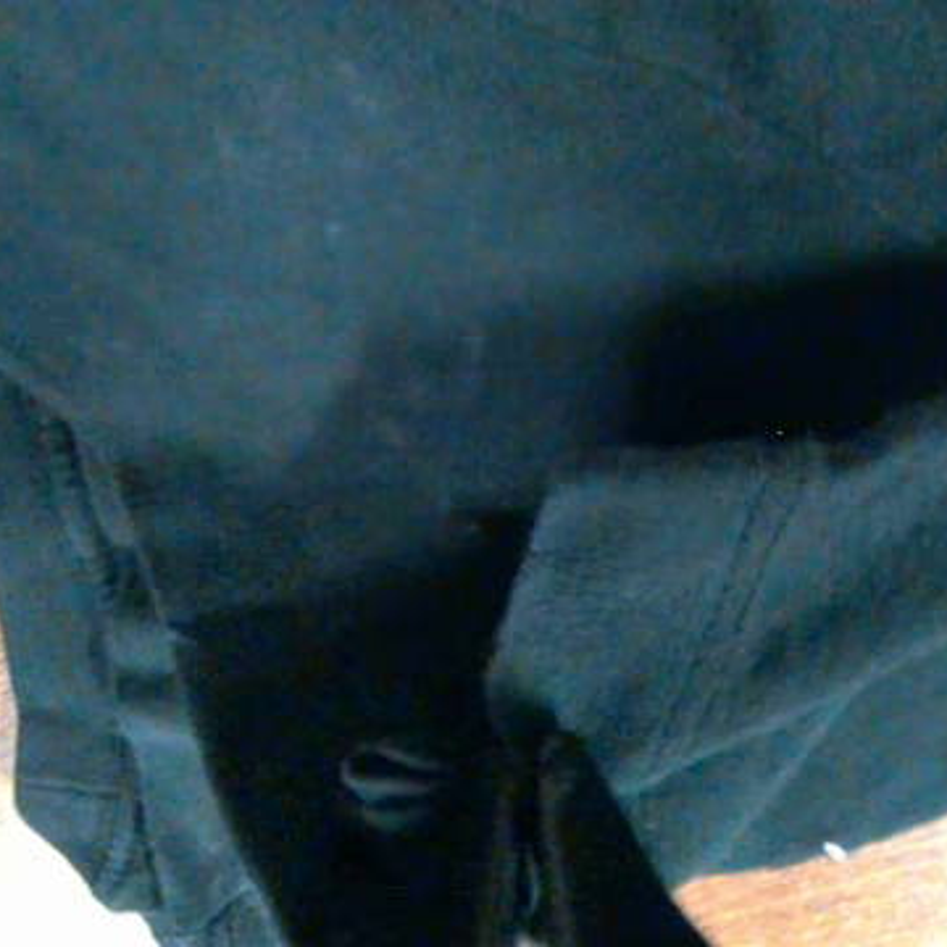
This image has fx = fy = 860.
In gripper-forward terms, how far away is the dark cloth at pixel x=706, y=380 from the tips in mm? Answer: About 48 millimetres
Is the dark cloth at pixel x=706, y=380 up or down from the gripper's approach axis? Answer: Up
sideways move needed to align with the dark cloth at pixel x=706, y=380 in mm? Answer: 26 millimetres right
